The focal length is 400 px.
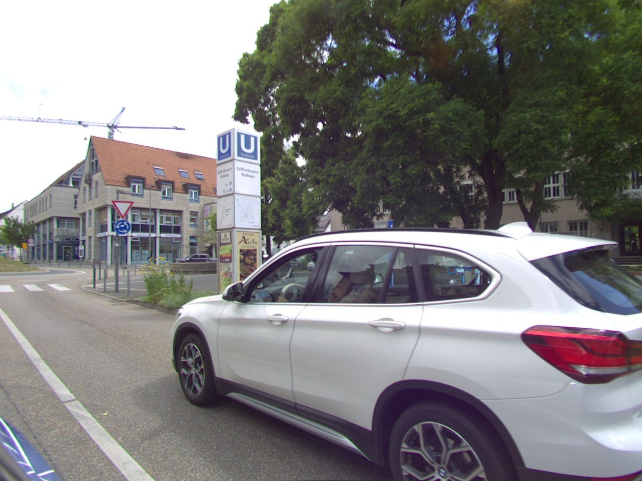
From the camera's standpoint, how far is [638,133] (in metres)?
10.1

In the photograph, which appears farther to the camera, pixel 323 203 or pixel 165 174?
pixel 165 174

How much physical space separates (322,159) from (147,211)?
43.3 m

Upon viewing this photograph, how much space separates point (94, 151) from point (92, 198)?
586cm

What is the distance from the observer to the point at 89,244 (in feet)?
176

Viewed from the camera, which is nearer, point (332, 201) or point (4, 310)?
point (4, 310)

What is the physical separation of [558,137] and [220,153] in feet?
28.8

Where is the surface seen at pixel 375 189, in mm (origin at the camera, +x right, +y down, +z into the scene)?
(1777, -1615, 13022)

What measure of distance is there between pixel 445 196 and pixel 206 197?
161 ft

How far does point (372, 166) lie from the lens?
13129 millimetres

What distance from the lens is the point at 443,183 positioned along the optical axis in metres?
13.6

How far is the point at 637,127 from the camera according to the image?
10.1 meters

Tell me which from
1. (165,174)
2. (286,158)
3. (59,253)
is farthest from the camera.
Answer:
(59,253)

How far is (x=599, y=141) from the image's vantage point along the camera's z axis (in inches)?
409

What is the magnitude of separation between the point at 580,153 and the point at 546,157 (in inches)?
55.8

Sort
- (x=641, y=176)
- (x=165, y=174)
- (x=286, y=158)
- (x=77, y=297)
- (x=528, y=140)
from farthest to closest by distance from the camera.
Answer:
(x=165, y=174) → (x=286, y=158) → (x=77, y=297) → (x=641, y=176) → (x=528, y=140)

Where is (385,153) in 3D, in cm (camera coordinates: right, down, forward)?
(201, -263, 1242)

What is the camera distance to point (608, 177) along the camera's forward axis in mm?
10670

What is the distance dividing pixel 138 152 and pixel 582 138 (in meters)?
57.3

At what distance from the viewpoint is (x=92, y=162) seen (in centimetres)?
5437

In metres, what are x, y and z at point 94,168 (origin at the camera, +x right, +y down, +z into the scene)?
(-29.44, -9.19, 52.94)

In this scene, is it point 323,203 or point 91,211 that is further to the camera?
point 91,211

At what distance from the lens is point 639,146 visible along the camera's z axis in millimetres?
10380
